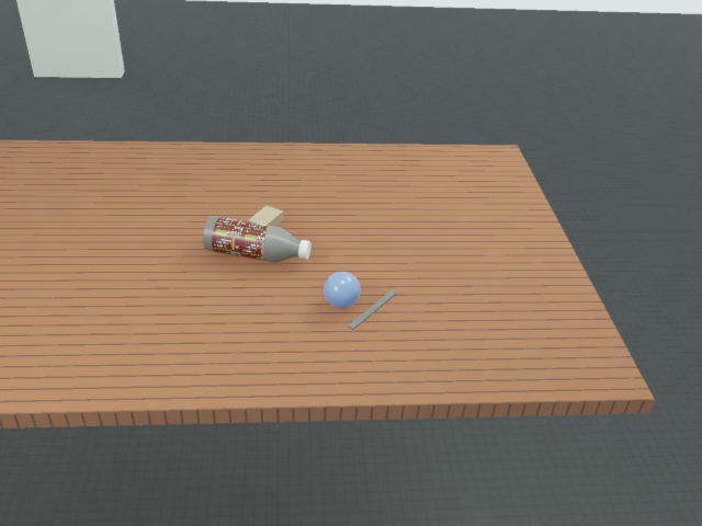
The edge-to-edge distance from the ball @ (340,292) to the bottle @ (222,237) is 3.0 in.
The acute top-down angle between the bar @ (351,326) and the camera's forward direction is 36°.
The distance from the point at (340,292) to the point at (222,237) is 9.3 in.
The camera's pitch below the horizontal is 37°.
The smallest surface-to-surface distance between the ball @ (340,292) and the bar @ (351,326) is 0.8 in.
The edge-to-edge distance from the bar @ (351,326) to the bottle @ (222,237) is 5.6 in.
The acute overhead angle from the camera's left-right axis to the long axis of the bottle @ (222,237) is 13°.
